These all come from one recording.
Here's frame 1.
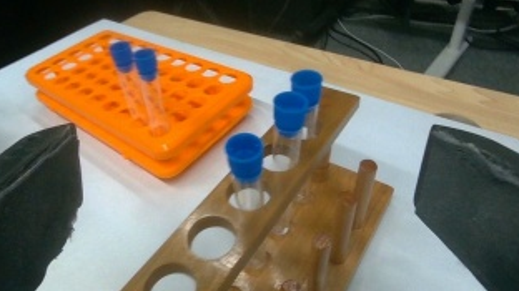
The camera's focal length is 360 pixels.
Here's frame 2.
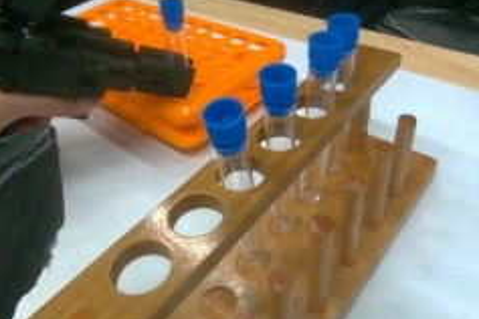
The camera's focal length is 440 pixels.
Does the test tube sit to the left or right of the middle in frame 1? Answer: left
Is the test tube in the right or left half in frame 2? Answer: right
